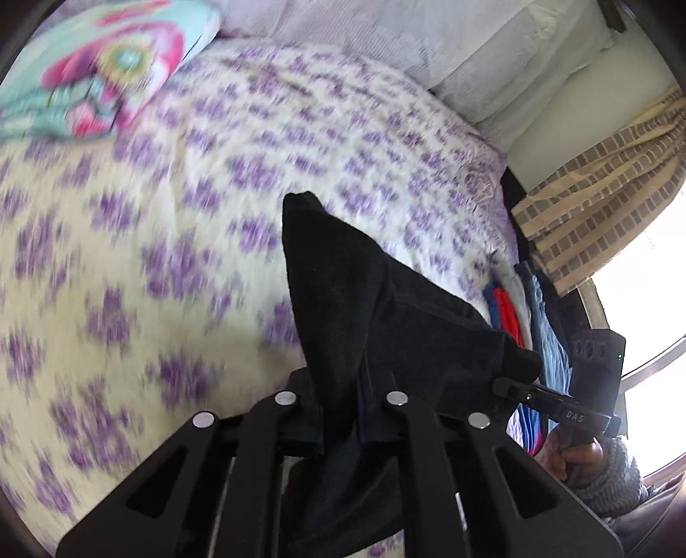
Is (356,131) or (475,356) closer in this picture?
(475,356)

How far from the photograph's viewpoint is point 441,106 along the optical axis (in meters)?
0.604

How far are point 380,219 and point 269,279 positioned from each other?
0.218 meters

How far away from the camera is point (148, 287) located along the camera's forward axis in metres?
0.175

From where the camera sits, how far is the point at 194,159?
0.252m

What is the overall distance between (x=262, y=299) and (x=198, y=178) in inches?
6.17

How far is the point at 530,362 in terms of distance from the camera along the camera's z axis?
0.191 meters

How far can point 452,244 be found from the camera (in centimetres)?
50.5

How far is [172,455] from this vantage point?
47 mm

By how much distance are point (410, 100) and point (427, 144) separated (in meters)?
0.130

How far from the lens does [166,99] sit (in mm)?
257

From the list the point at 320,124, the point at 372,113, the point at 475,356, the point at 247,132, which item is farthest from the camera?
the point at 372,113

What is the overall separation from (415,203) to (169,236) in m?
0.435

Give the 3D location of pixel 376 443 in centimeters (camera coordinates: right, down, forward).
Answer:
(1.1, 4.6, 6.6)

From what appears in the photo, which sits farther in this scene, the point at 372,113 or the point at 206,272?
the point at 372,113

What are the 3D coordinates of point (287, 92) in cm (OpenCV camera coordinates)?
(-10.4, -37.7, 41.7)

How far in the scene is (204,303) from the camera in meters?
0.201

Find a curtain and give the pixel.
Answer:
(600,193)
